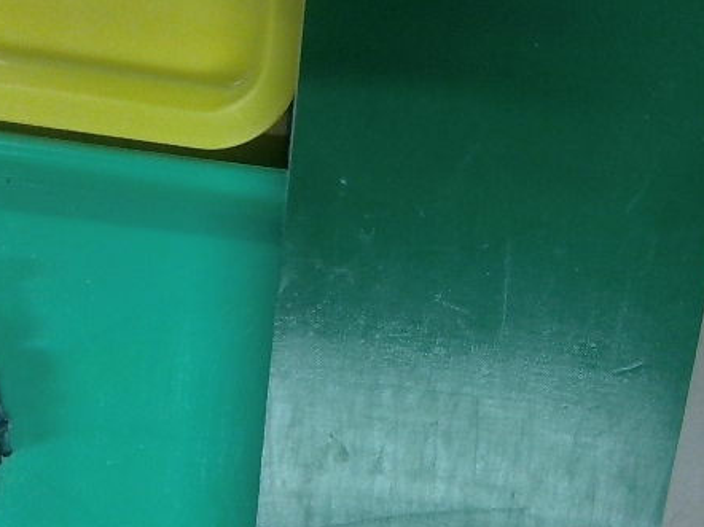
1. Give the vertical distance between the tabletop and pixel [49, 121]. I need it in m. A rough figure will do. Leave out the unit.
0.03
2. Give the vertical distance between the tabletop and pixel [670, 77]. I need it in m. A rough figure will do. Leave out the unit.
0.07
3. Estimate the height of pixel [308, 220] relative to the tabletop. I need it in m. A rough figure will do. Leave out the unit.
0.07
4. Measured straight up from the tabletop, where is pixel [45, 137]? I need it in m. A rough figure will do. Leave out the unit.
0.02
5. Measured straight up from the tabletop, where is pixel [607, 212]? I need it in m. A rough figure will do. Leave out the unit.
0.07
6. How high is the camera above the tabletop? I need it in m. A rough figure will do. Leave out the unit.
0.32
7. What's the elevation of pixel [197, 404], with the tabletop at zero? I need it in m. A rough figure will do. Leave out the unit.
0.00
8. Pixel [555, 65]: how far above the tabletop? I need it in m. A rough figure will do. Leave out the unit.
0.07
